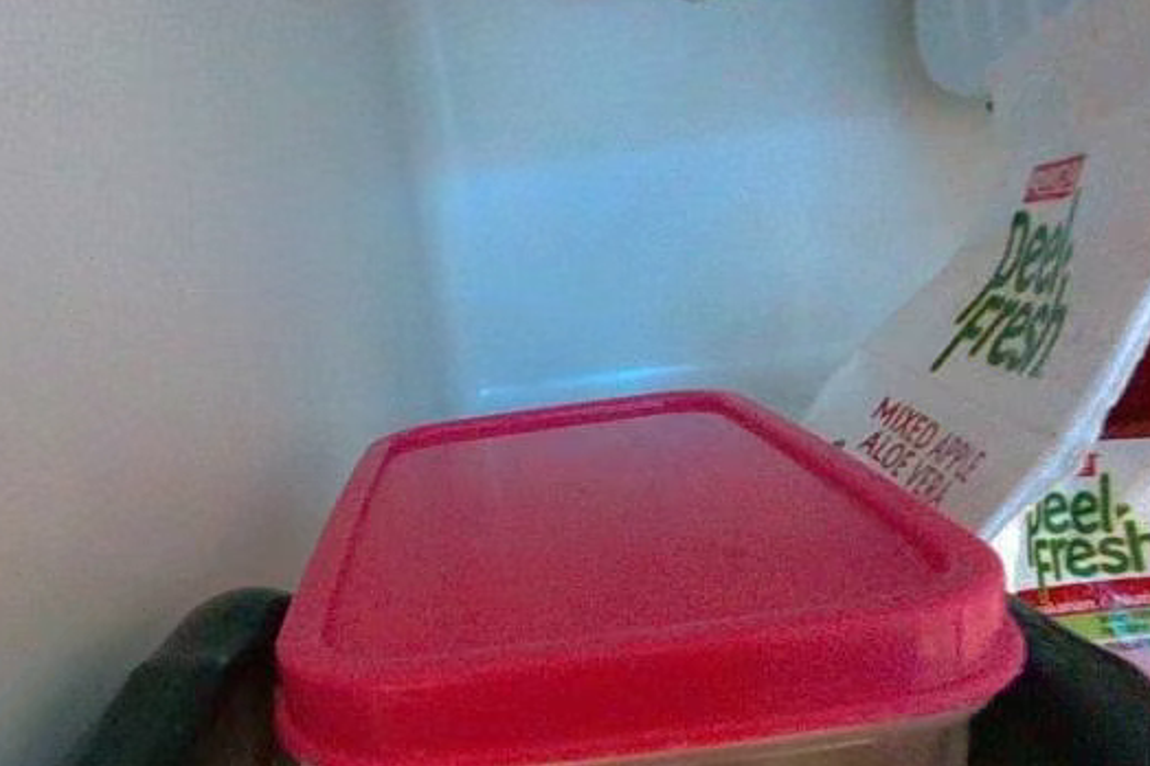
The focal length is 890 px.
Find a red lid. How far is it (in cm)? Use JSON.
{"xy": [644, 573], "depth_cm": 7.9}
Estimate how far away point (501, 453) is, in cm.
12.2
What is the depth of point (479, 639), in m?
0.069
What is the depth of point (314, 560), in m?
0.091
